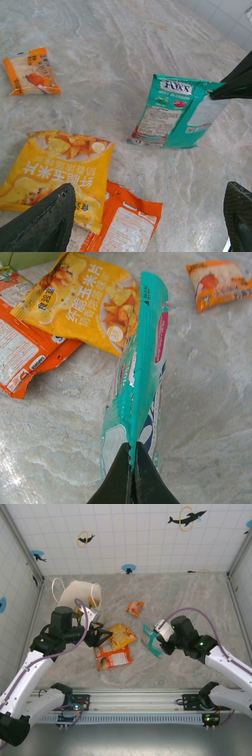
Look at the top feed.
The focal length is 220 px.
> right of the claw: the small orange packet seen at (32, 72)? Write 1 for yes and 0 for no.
0
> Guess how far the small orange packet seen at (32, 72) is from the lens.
0.374 m
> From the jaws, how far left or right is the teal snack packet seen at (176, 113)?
0.039 m right
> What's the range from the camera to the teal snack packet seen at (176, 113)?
0.300 m
